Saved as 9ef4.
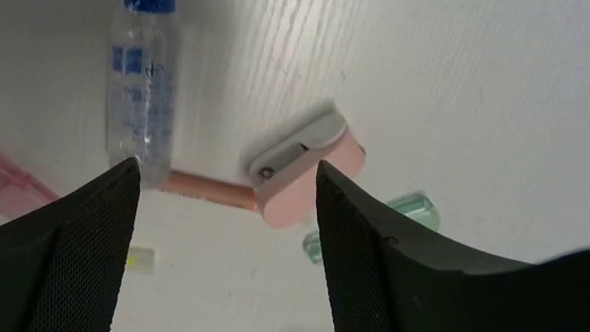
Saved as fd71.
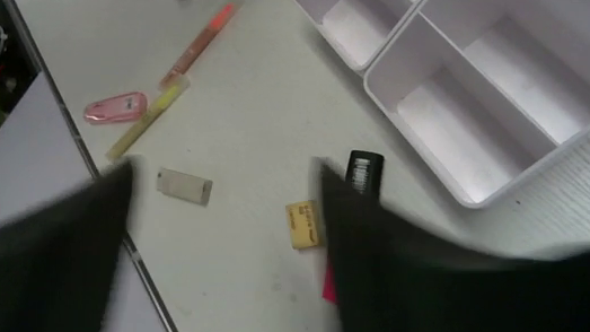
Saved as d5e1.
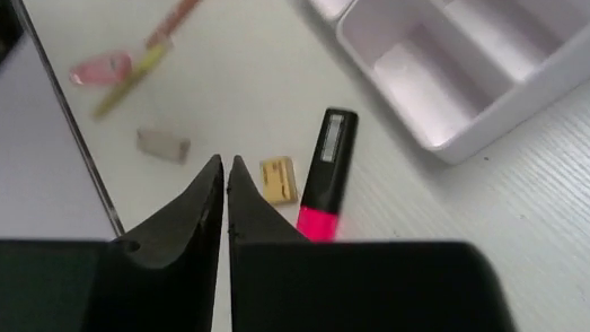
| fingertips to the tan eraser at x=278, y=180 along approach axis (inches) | 3.5 |
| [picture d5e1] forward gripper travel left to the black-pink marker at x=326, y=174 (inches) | 3.2 |
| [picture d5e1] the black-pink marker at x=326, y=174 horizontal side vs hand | right |
